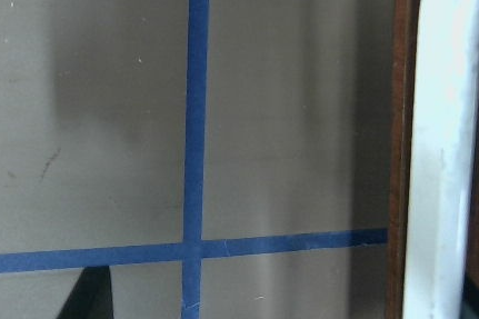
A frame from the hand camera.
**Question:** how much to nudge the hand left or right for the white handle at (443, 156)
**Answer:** Right: 4.4 cm.

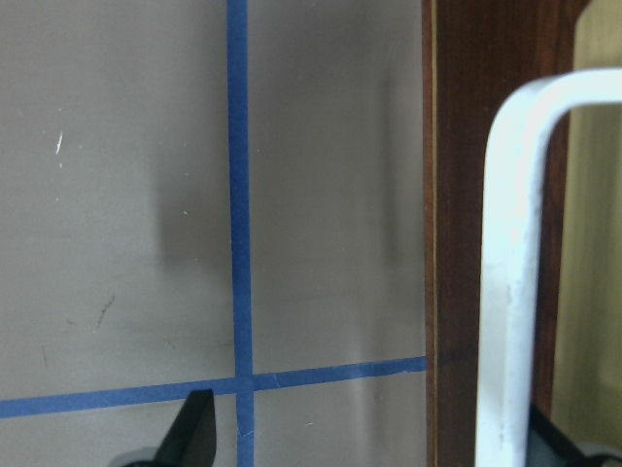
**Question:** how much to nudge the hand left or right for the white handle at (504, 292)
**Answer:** Right: 4.4 cm.

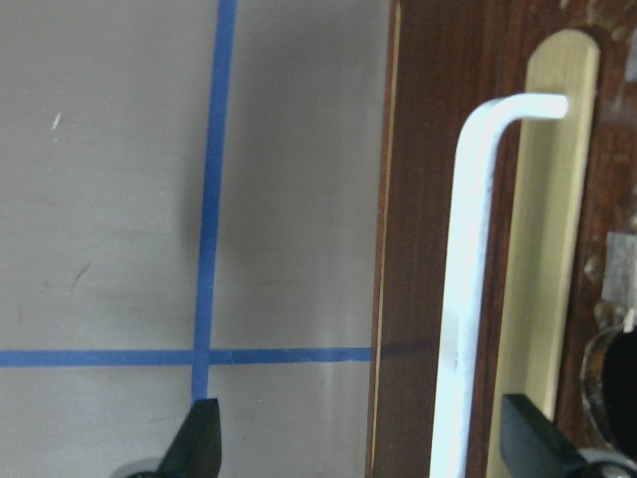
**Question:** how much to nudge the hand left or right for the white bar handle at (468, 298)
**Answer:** Right: 3.7 cm.

